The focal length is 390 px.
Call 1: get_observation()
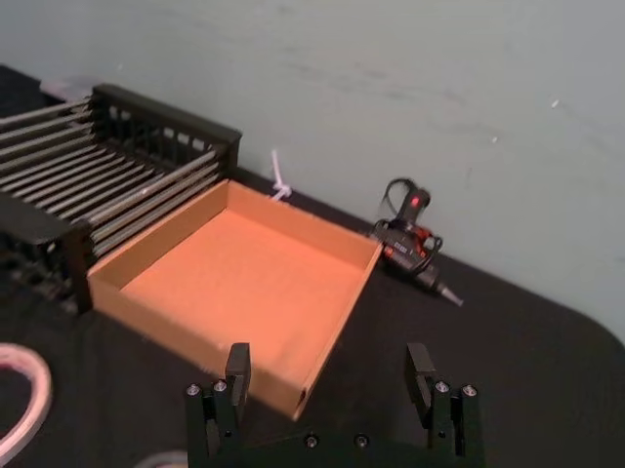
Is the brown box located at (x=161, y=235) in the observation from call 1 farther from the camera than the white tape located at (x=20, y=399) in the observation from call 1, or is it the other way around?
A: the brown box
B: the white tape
A: the brown box
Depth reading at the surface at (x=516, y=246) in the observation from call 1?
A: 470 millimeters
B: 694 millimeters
A: 470 millimeters
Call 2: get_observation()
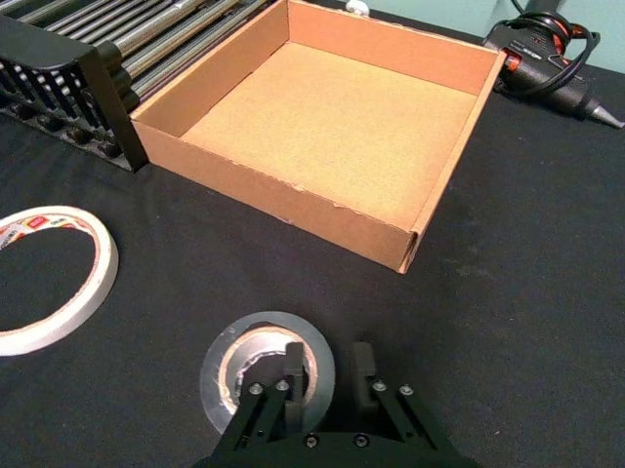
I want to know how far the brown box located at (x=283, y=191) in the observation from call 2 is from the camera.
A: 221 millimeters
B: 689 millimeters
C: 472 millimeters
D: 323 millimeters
A: 221 millimeters
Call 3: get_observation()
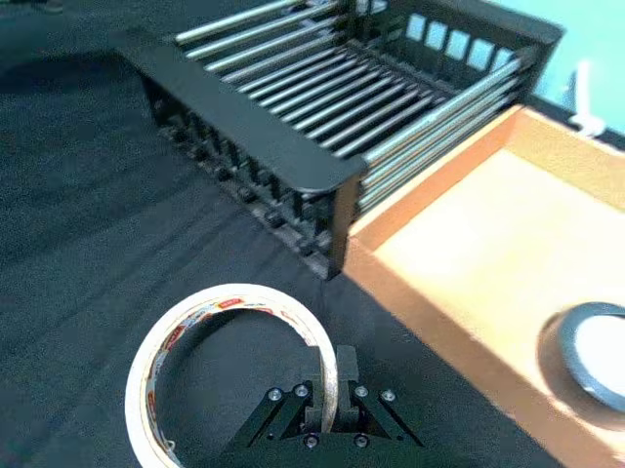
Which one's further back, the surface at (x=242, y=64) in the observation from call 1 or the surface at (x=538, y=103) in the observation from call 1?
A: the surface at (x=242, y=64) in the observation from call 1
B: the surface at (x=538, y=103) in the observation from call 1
A: the surface at (x=242, y=64) in the observation from call 1
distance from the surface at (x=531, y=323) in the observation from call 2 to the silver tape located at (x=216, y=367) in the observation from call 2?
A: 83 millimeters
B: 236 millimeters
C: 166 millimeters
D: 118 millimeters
C: 166 millimeters
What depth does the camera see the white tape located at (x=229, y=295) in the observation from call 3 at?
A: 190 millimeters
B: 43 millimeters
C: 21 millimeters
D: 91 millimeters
A: 190 millimeters
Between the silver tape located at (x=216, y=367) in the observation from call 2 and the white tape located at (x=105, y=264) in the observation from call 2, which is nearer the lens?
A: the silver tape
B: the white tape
A: the silver tape
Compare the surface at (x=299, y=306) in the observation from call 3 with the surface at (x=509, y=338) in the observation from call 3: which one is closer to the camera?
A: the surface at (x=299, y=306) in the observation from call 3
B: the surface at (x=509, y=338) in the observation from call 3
A: the surface at (x=299, y=306) in the observation from call 3
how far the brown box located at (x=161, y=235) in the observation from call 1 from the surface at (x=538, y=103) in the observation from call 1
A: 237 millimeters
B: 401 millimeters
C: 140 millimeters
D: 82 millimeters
B: 401 millimeters
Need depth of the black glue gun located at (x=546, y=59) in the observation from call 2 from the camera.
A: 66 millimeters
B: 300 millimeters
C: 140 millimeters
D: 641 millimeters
B: 300 millimeters
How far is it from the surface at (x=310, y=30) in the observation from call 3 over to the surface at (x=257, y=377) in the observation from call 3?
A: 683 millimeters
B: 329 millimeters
B: 329 millimeters
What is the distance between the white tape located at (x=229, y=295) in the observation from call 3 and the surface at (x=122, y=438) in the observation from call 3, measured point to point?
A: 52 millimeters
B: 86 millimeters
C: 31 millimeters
B: 86 millimeters
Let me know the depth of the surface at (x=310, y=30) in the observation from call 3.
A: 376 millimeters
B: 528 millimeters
A: 376 millimeters
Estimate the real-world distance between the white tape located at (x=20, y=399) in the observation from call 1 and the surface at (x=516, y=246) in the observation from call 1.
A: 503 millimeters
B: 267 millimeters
A: 503 millimeters
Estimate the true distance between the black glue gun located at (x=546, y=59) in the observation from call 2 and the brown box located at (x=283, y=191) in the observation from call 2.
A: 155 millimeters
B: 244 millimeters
B: 244 millimeters
